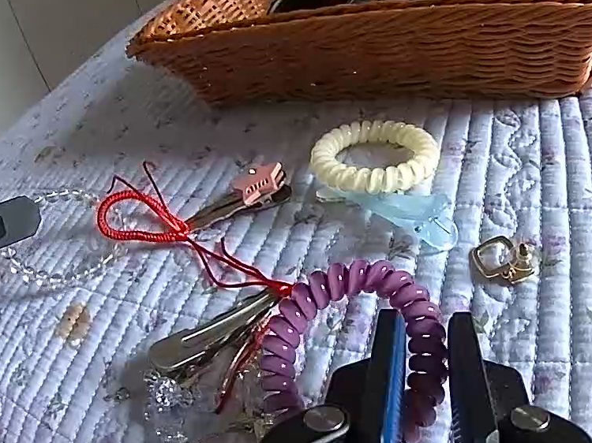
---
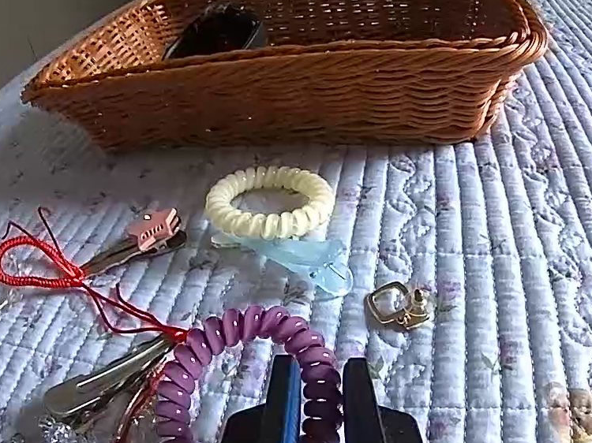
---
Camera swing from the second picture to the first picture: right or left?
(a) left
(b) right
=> a
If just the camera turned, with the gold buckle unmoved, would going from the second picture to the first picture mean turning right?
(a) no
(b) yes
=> a
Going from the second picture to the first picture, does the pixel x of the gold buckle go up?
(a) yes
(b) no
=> a
